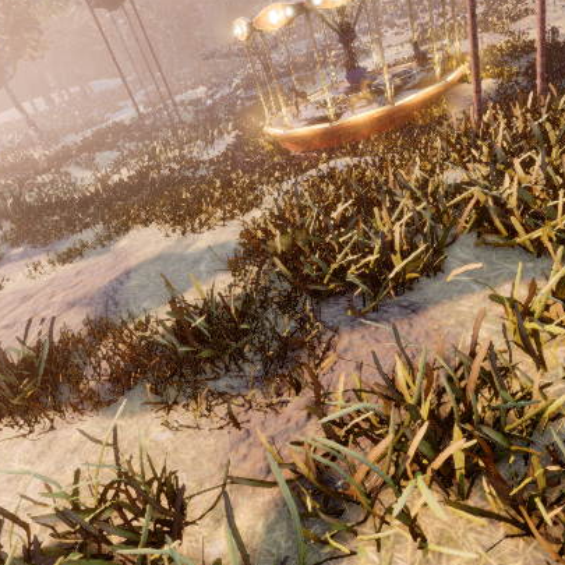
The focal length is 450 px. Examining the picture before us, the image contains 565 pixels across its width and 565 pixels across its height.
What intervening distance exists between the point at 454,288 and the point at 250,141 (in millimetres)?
19813

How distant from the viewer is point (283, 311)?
21.3ft

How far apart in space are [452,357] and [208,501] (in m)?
3.03

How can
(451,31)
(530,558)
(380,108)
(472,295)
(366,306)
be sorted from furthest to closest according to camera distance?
(451,31), (380,108), (366,306), (472,295), (530,558)

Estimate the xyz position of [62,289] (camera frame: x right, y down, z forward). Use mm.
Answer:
(-5301, 189, 10590)

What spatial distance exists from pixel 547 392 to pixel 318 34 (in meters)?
66.5

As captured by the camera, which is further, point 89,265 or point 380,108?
point 380,108

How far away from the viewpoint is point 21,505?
16.6ft

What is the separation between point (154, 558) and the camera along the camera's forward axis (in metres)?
3.42

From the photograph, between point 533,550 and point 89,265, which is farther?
point 89,265

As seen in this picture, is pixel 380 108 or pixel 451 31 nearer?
pixel 380 108

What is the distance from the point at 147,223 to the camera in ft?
42.0

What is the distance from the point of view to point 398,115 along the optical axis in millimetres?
15258

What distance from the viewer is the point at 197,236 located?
10.7 metres

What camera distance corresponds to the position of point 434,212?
7.37 m

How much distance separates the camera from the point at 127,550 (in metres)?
3.31

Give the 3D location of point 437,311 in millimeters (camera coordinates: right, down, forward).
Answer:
(1968, 388, 5733)

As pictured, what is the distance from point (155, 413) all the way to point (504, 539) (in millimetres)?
3849

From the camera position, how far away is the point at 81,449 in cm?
556

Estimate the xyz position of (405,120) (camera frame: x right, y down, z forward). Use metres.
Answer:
(4.14, -5.45, 15.61)

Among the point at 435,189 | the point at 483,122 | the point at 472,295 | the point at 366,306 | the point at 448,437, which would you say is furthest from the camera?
the point at 483,122

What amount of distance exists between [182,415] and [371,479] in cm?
257

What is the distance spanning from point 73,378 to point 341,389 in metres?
4.38
